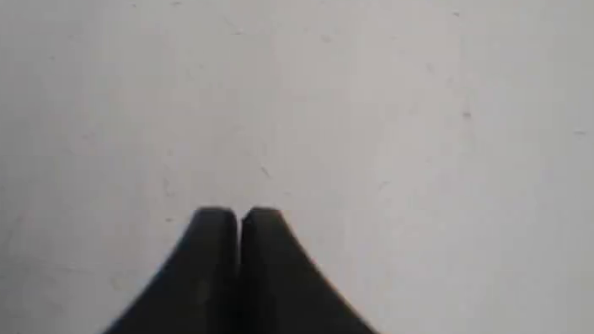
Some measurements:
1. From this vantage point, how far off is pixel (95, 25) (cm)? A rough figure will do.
26 cm
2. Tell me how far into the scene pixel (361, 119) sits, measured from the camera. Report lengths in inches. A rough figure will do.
11 in
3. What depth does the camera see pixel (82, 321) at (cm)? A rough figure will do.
27 cm
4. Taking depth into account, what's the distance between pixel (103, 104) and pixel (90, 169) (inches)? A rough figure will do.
1 in
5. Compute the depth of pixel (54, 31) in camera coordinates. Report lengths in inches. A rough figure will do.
10 in
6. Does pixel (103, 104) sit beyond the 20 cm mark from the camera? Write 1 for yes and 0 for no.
1
